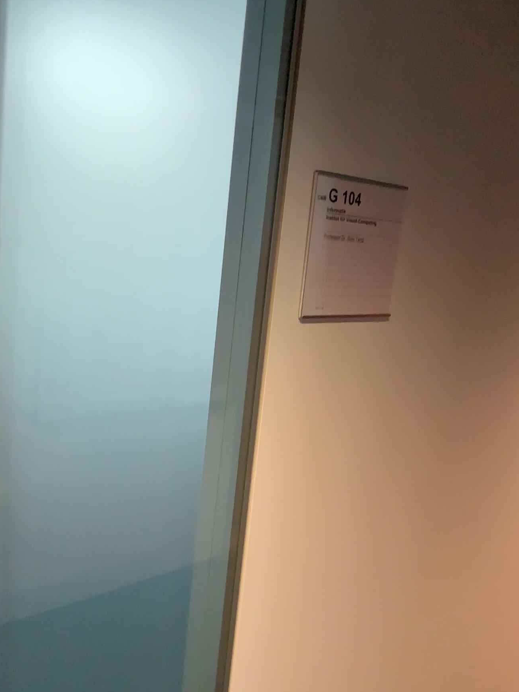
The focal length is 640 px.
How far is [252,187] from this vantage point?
894mm

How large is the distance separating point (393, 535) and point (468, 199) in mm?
659

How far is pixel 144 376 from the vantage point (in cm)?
92

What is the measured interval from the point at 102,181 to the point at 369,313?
48 centimetres

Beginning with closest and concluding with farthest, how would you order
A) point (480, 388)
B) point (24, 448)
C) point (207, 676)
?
point (24, 448) < point (207, 676) < point (480, 388)

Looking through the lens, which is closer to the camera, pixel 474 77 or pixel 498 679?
pixel 474 77

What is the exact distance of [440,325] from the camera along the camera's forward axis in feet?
3.97

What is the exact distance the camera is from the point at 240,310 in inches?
36.3

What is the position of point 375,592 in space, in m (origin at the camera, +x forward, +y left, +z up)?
(1.24, -0.23, -0.48)

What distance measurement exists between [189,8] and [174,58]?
0.07 m

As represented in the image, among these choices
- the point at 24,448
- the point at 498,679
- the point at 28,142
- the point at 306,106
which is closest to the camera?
the point at 28,142

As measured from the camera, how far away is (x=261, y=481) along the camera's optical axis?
97cm

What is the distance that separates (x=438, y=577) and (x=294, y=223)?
91 centimetres

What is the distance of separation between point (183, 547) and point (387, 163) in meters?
0.70

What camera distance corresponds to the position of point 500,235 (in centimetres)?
129

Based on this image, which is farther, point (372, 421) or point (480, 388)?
point (480, 388)

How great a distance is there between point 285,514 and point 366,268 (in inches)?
16.4

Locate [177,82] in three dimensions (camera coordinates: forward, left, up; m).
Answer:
(0.86, 0.11, 0.35)

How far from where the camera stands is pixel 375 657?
51.0 inches

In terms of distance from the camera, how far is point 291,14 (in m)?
0.84

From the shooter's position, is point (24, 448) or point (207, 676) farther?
point (207, 676)

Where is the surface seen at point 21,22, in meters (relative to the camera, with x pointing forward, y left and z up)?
(0.72, 0.27, 0.36)

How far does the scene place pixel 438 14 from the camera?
40.2 inches
